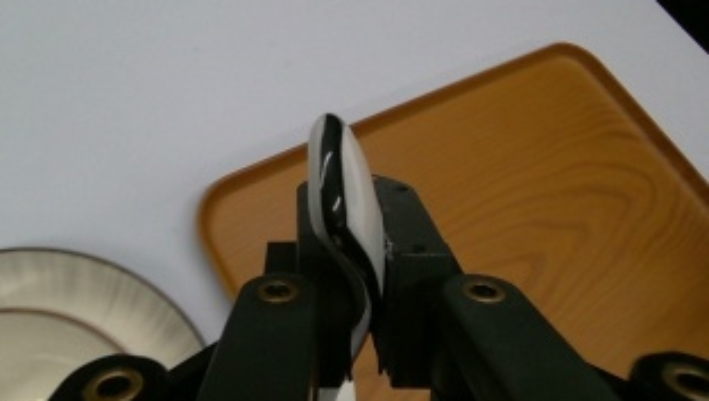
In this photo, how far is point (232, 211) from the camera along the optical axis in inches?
11.29

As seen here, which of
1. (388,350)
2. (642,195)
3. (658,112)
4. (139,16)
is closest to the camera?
(388,350)

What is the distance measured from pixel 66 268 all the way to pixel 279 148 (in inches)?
5.78

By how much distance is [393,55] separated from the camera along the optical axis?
389 millimetres

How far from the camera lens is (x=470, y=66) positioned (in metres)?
0.41

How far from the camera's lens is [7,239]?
0.794 ft

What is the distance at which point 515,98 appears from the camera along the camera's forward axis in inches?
16.04

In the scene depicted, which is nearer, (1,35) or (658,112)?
(1,35)

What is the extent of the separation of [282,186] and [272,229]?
0.03m

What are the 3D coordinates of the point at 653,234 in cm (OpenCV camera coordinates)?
(22.7, 2.6, 38.9)

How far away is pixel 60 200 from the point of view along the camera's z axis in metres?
0.26

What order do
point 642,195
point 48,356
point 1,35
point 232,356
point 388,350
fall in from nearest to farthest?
1. point 232,356
2. point 388,350
3. point 48,356
4. point 1,35
5. point 642,195

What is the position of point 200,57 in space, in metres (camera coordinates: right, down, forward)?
(-0.106, -0.097, 0.331)

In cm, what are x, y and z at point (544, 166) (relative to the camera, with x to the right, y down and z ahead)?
(14.3, -2.5, 38.4)

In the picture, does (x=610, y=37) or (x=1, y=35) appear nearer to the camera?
(x=1, y=35)

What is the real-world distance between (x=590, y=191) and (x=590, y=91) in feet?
0.34

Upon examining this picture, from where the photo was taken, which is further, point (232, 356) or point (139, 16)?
point (139, 16)

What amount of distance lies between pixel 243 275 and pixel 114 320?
7.1 centimetres

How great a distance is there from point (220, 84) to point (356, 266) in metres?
0.27

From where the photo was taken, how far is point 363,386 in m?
0.27

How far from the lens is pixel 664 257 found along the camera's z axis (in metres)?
0.38

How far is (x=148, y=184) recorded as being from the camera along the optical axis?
11.04 inches

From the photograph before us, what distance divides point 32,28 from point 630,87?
483 mm
